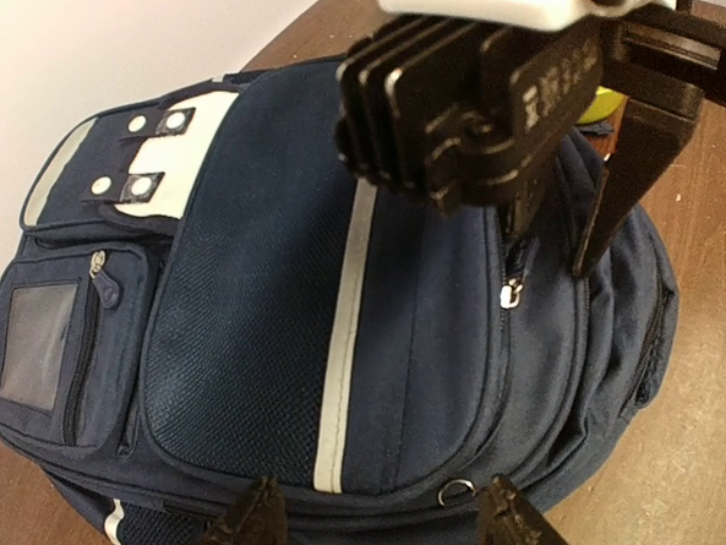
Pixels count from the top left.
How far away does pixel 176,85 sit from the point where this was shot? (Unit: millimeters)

521mm

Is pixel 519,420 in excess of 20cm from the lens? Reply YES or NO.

NO

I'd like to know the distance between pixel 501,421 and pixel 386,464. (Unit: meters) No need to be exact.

0.04m

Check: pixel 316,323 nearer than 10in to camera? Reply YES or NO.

YES

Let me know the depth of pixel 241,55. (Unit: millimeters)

588mm

